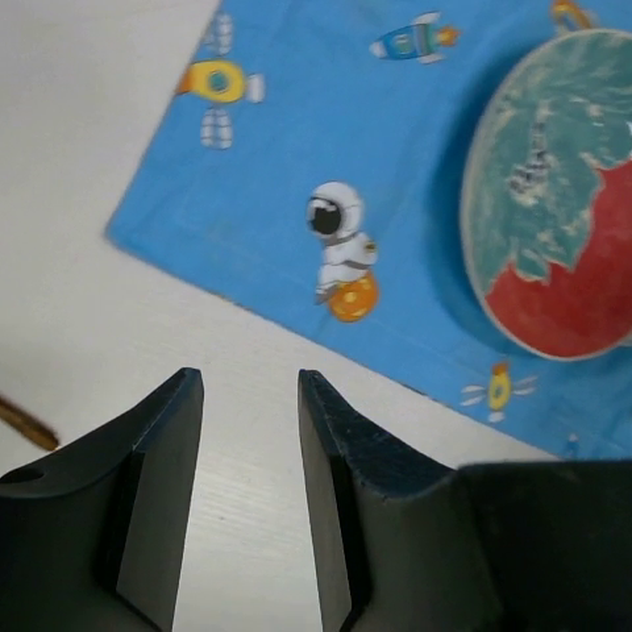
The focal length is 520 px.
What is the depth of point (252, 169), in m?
0.28
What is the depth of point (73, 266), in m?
0.26
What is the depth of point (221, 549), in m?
0.32
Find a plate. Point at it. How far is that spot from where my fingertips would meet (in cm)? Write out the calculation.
Where the fingertips would meet: pixel (246, 379), depth ≈ 14.9 cm
Plate: pixel (572, 227), depth ≈ 36.0 cm
Forward = object depth − fingertip depth = 36.0 − 14.9 = 21.1 cm
Right of the fingertips ≈ 22.1 cm
Down from the fingertips ≈ -8.4 cm
Total distance = √(forward² + right² + down²) = √(21.1² + 22.1² + (-8.4)²) = 31.7 cm
